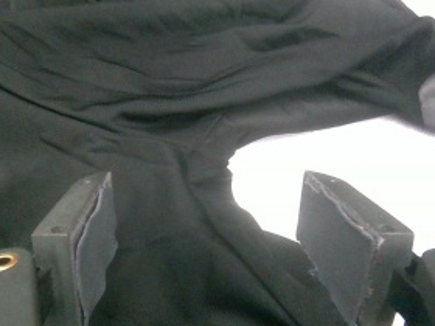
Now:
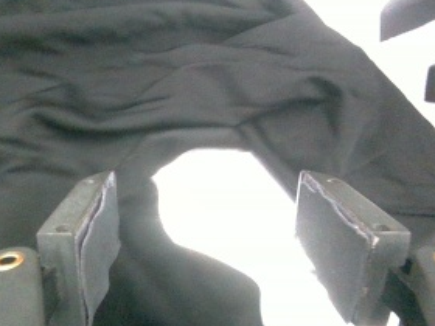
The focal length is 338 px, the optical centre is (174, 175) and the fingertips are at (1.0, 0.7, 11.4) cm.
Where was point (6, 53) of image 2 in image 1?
[85, 38]
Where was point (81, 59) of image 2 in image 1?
[150, 45]
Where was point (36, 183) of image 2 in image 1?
[118, 164]
